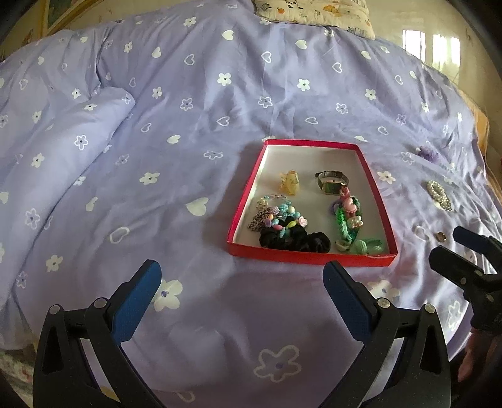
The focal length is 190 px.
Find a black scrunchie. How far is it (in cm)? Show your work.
Location: (300, 241)
Edge pixels: (260, 234), (330, 240)
Size in the image = sqrt((330 - 260)^2 + (240 - 234)^2) = 70 px
True size: about 8.6 cm
Distance from the camera = focal length * true size / size in the image = 190 * 8.6 / 70 = 23.3 cm
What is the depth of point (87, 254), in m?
0.228
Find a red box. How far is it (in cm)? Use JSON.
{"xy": [246, 251], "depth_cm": 22.4}
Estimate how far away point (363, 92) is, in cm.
46.7
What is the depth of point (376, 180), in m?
0.314
